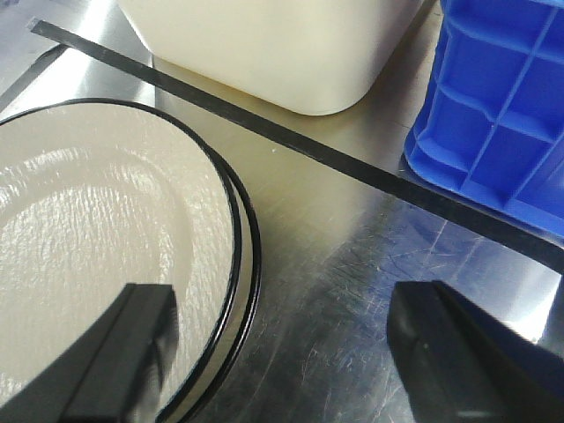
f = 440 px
Q: i need the depth for pixel x=226, y=212
A: Pixel x=226, y=212 sits about 251 millimeters away.
Q: Work out whether pixel x=382, y=136 or pixel x=158, y=236 is the more distant one.
A: My answer is pixel x=382, y=136.
Q: Measure pixel x=382, y=136 to pixel x=158, y=236, straight line.
A: Somewhere around 183 millimeters.
Q: Would you say pixel x=261, y=315 or pixel x=229, y=137 is farther from the camera?
A: Pixel x=229, y=137 is further away.
Q: I'd like the distance from the camera to pixel x=489, y=263.
A: I'd estimate 289 millimeters.
Q: Tell me the distance from the camera to pixel x=159, y=149.
A: Estimated at 278 millimeters.
